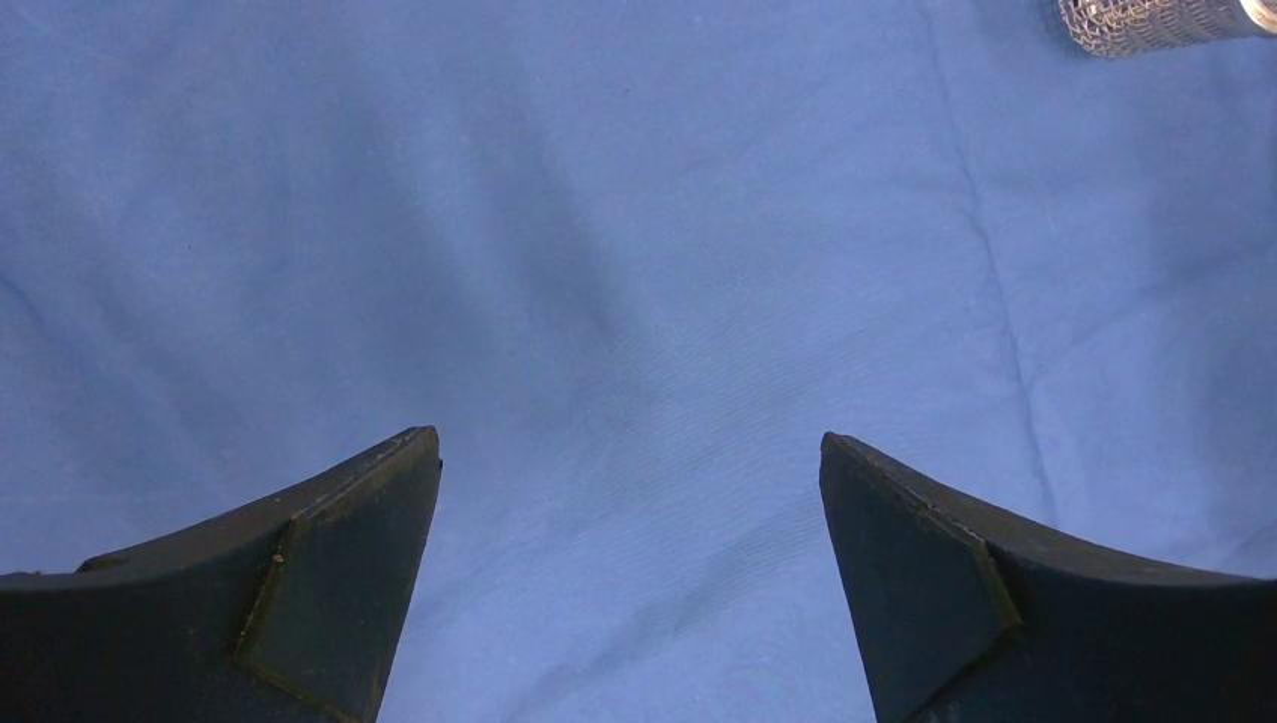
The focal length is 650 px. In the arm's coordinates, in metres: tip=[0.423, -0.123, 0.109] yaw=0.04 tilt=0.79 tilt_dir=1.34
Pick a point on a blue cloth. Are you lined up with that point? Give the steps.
Blue cloth: pixel (640, 240)
Spot straight below the gripper: (566, 388)
Gap right in the image ≈ 0.027 m
Gap up in the image ≈ 0.053 m
Image right, in the arm's axes = (cos(yaw), sin(yaw)) = (cos(0.04), sin(0.04)) = (0.999, 0.040)
Image up, in the arm's axes = (-sin(yaw), cos(yaw)) = (-0.040, 0.999)
Move = gap right · image right + gap up · image up = 0.027 · (0.999, 0.040) + 0.053 · (-0.040, 0.999) = (0.025, 0.054) m
New position = tip + move = (0.423, -0.123) + (0.025, 0.054) = (0.448, -0.069) m
Length of the move = √(0.025² + 0.054²) = 0.060 m
Lined up (within 0.02 m)? 0.060 ≥ 0.02, so no
